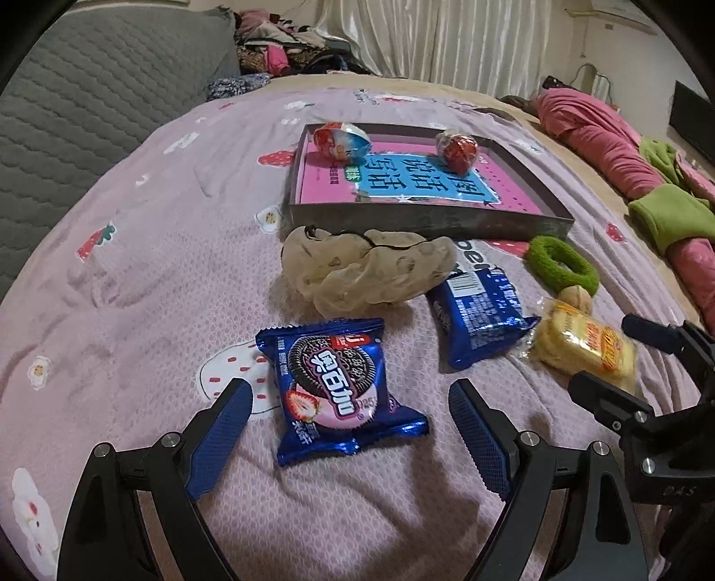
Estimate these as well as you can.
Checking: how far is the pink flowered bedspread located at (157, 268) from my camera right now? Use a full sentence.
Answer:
Relative to the camera, the pink flowered bedspread located at (157, 268) sits at a depth of 182 mm.
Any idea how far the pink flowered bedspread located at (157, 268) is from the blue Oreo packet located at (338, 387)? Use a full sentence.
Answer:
Going straight from the pink flowered bedspread located at (157, 268) to the blue Oreo packet located at (338, 387) covers 177 mm.
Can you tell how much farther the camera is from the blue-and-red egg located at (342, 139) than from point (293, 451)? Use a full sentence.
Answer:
The depth gap between point (293, 451) and the farther blue-and-red egg located at (342, 139) is 168 mm.
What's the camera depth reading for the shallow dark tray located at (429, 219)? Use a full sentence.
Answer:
As far as I can tell, the shallow dark tray located at (429, 219) is 223 mm from the camera.
